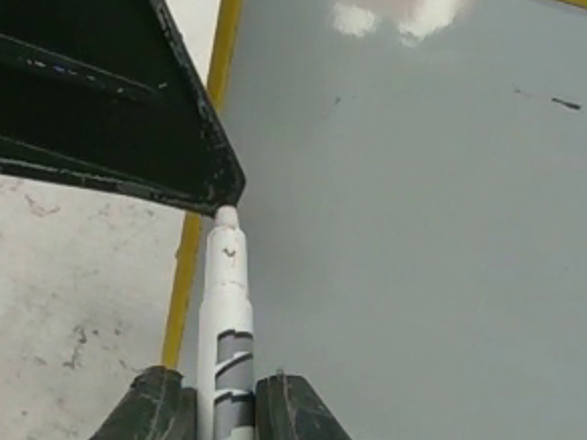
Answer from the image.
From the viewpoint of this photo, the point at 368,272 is 22.9 centimetres away.
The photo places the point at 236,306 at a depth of 15.5 centimetres.
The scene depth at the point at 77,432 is 35.3 centimetres.
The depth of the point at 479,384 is 23.2 centimetres.
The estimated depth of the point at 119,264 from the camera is 40.7 centimetres.
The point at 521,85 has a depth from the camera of 21.8 centimetres.
